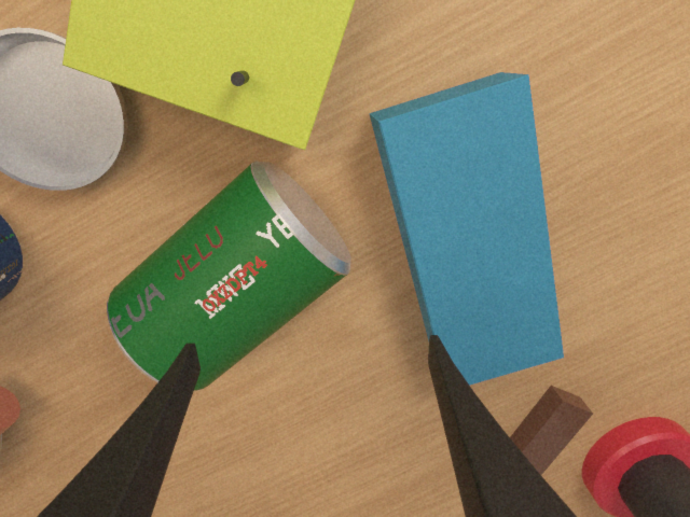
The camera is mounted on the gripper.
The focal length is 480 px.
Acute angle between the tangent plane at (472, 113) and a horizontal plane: 0 degrees
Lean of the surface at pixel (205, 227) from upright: 31 degrees
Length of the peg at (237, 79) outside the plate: 1.9 cm
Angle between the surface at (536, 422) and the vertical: 1 degree
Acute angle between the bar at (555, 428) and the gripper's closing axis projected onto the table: 61 degrees
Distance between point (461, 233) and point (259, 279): 11.2 cm
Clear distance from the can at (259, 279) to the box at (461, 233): 3.2 cm
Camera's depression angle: 66 degrees
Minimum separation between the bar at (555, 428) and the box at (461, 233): 5.3 cm
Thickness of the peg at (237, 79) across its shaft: 0.5 cm
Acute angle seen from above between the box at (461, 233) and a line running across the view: 74 degrees
